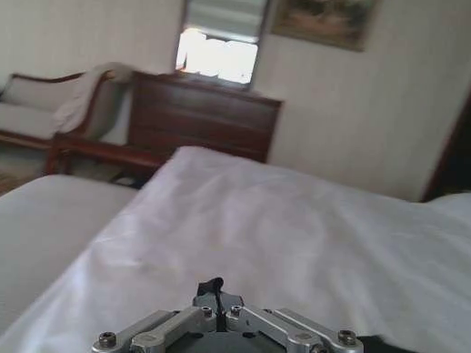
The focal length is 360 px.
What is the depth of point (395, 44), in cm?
295.0
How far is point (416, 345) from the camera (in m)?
0.440
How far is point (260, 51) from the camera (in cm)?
300.5
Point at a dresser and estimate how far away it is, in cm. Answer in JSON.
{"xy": [179, 112], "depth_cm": 279.0}
